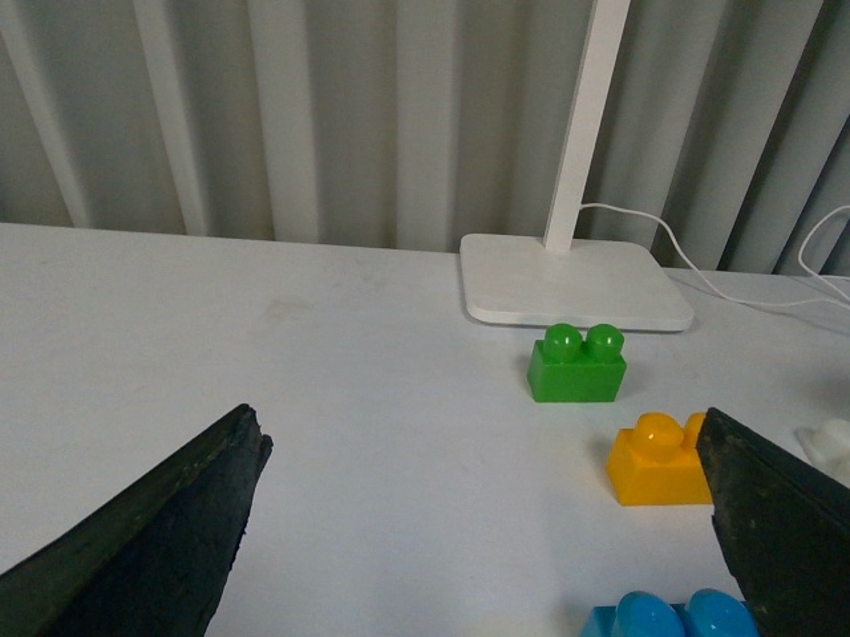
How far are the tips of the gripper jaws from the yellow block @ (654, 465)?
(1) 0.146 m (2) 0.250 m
(2)
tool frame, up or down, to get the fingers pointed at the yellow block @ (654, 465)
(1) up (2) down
(2)
